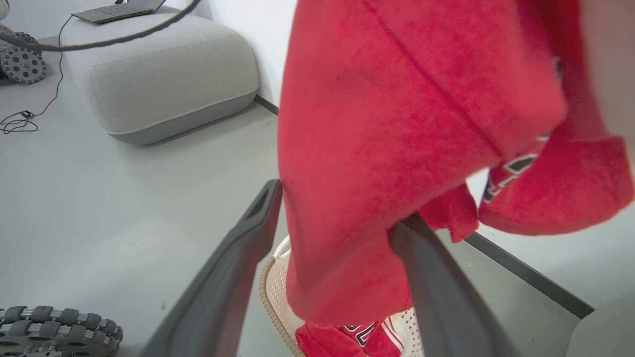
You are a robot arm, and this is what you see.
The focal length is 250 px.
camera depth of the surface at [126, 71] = 52.1 cm
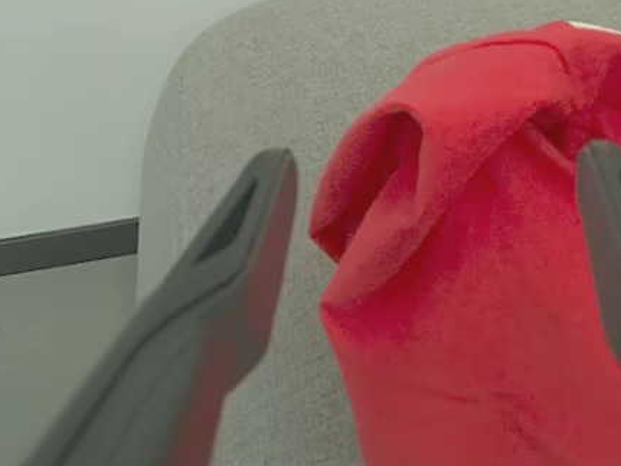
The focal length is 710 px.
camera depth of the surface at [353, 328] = 15.6 cm
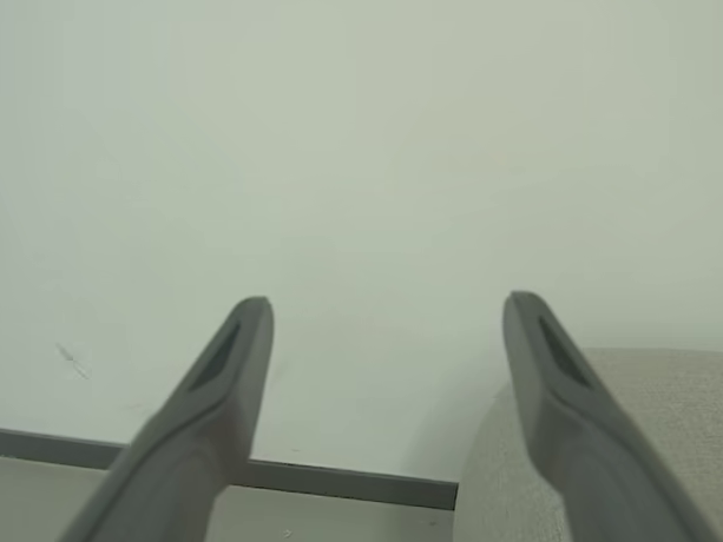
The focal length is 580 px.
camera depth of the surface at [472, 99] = 47.7 cm
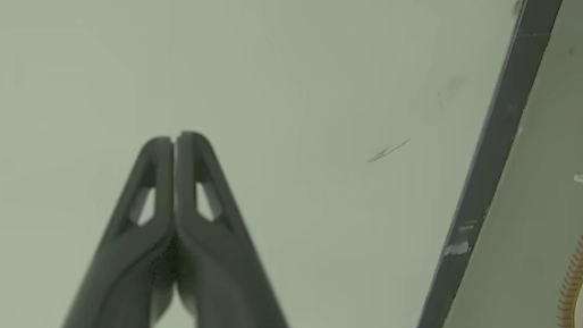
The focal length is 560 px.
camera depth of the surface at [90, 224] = 68.3 cm
